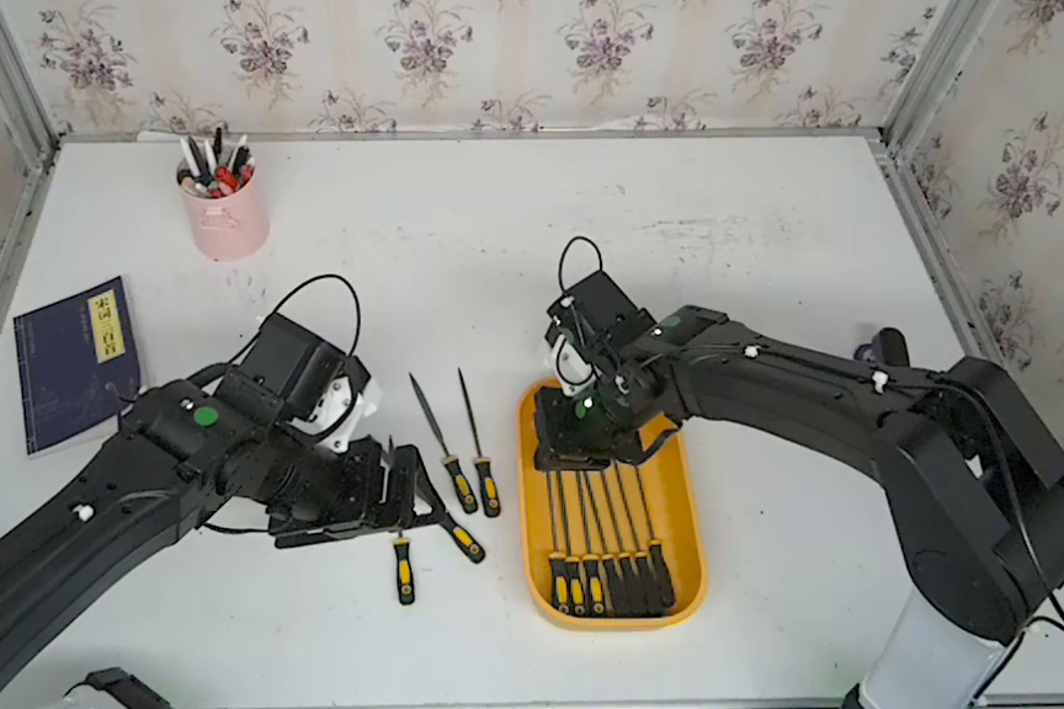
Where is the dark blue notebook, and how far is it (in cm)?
(76, 351), 100.3 cm
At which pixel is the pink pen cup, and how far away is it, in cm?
(233, 225), 103.5 cm
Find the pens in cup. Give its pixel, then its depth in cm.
(211, 170), 106.8 cm
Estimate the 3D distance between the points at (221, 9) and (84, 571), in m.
0.784
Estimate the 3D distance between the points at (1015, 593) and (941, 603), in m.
0.052
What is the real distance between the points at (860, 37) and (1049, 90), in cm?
22.8
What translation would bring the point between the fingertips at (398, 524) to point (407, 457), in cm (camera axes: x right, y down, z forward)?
1.0, -7.5, -6.6
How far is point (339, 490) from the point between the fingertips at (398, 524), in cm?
10.5
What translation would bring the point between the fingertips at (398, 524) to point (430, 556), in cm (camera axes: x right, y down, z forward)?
2.6, 6.6, 10.3
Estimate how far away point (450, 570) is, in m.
0.863
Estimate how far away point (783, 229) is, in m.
1.140
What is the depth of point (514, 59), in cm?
118.4
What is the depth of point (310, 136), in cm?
125.9
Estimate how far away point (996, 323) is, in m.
1.087
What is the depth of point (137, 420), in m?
0.558
